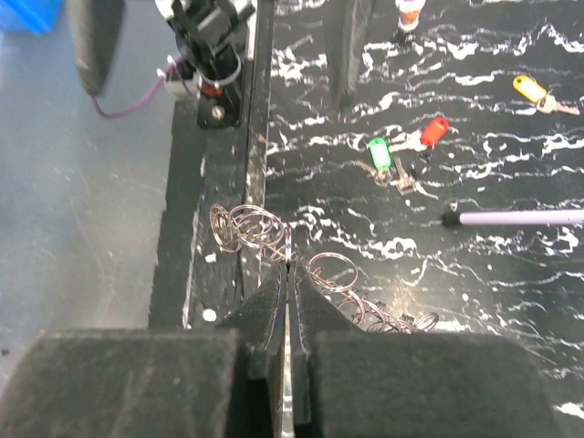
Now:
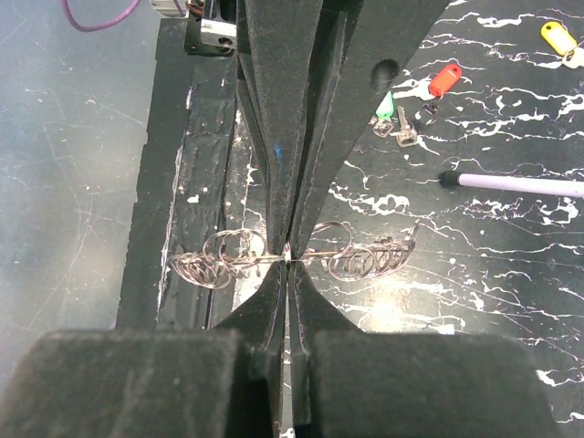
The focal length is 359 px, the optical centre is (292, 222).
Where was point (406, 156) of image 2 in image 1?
[408, 202]
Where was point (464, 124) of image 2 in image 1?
[458, 169]
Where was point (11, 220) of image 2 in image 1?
[38, 290]
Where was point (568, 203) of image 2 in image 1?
[567, 233]
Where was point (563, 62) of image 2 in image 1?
[537, 108]
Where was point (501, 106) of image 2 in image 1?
[488, 150]
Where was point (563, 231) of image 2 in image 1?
[567, 260]
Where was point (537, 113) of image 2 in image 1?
[522, 154]
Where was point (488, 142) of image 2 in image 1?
[482, 183]
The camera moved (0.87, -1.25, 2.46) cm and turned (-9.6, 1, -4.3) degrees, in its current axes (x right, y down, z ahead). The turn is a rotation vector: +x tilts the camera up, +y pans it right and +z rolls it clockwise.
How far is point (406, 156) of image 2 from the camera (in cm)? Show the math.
In image 1: (408, 202)
Lens distortion: small
Corrected for the turn = (408, 202) rotated by (9.6, -1, 4.3) degrees = (407, 150)
Shift in y = 150 - 156 = -6 px, too small to triangulate
Depth ≈ 44.2 cm
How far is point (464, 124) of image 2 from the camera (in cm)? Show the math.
In image 1: (458, 169)
Lens distortion: small
Corrected for the turn = (458, 169) rotated by (9.6, -1, 4.3) degrees = (462, 119)
Shift in y = 119 - 124 = -5 px, too small to triangulate
Depth ≈ 43.9 cm
